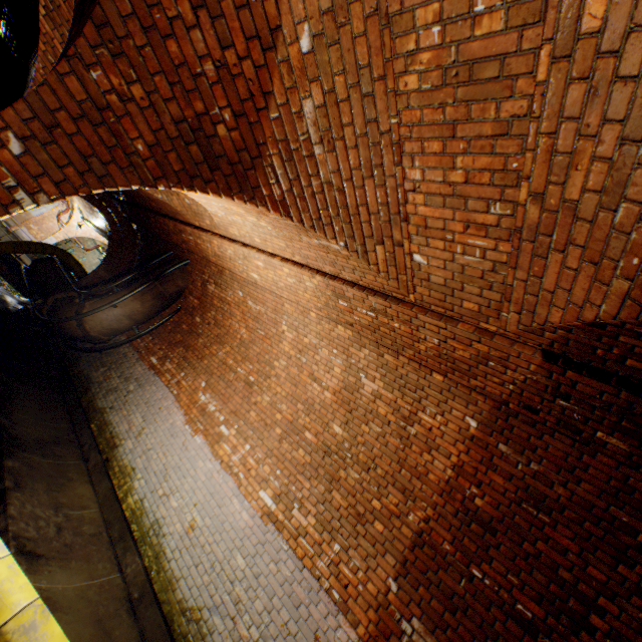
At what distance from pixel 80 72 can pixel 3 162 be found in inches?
32.4

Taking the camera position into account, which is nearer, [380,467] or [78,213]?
[380,467]

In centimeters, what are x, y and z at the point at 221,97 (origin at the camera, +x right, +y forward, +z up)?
(-75, 243, 169)

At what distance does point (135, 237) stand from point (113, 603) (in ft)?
35.3

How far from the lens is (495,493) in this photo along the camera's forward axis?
11.5 ft

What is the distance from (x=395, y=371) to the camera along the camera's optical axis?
13.9 feet

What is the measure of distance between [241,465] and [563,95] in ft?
19.0

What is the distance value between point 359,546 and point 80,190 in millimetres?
4856

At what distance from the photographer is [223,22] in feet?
7.00

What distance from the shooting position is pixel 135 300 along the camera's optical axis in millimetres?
8195

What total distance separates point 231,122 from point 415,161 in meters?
1.47

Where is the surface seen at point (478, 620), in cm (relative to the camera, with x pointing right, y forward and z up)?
(163, 331, -309)

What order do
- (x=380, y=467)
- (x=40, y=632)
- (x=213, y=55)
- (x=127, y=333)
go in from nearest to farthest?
(x=213, y=55) < (x=40, y=632) < (x=380, y=467) < (x=127, y=333)

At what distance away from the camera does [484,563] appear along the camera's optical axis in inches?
137

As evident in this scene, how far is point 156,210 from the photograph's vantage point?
7.95 m

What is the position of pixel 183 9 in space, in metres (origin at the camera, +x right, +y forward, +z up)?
(-0.90, 2.10, 2.04)

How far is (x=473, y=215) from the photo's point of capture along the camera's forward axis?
87.6 inches

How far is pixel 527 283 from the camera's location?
2.23m

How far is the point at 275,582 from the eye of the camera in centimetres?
412

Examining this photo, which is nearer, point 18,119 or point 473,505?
point 18,119

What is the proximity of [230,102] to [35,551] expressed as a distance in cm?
567

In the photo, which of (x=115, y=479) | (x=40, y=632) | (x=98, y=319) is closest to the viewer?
(x=40, y=632)
